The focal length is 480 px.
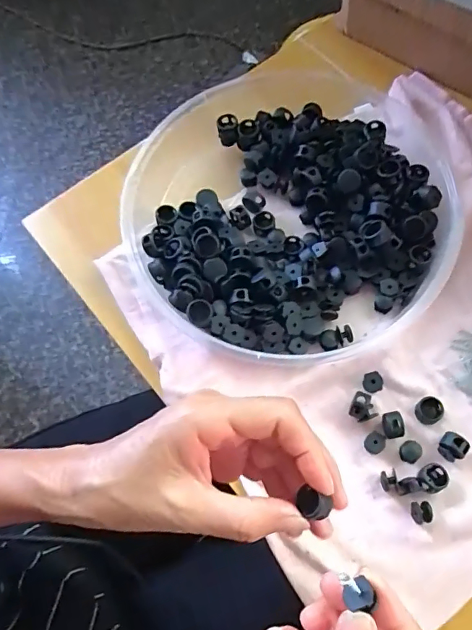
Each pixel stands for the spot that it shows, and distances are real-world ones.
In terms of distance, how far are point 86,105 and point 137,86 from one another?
4.97 inches

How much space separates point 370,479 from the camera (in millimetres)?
292

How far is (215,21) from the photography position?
1.271 meters

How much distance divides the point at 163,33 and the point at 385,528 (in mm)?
1289

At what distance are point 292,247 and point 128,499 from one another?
216mm

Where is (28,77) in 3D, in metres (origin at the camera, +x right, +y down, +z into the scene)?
(-0.494, -0.565, 1.267)

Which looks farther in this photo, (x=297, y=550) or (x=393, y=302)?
(x=393, y=302)

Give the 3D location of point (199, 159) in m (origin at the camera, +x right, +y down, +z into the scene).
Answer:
(-0.027, -0.121, 0.400)

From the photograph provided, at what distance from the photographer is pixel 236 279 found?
13.08 inches

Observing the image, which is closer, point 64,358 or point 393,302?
point 393,302

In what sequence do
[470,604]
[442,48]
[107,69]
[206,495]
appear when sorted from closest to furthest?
1. [206,495]
2. [470,604]
3. [442,48]
4. [107,69]

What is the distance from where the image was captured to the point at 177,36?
1248 mm

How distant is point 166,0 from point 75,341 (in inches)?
33.52

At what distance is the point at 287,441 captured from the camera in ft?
0.714

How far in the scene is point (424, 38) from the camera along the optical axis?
40.0 centimetres

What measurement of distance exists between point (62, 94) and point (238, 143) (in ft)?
3.137

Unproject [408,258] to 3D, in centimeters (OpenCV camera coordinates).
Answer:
(12.4, -3.9, 33.5)

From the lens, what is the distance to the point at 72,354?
929mm

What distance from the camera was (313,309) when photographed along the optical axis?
1.092ft

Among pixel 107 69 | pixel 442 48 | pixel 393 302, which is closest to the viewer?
pixel 393 302

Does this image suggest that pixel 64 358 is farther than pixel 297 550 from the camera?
Yes

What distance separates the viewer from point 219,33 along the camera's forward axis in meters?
1.283

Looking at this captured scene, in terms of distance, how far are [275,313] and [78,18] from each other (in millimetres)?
1224
